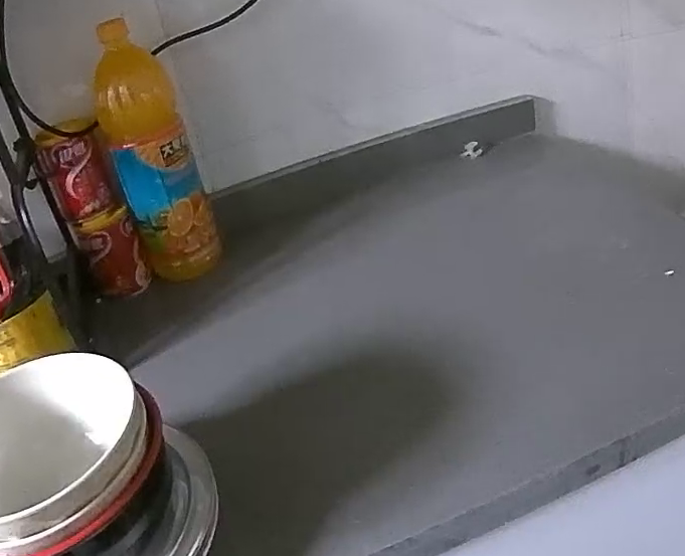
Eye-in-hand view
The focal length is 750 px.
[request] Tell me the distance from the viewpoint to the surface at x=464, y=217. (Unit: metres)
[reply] 0.761m
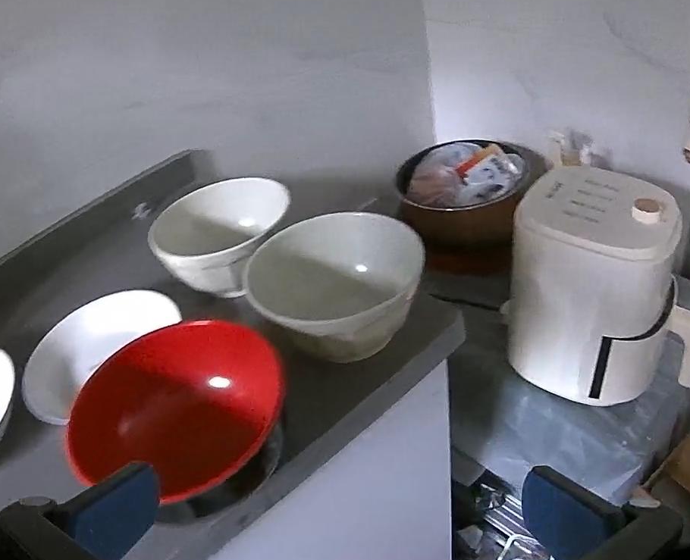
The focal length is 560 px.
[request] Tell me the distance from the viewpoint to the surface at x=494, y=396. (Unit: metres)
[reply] 0.731m
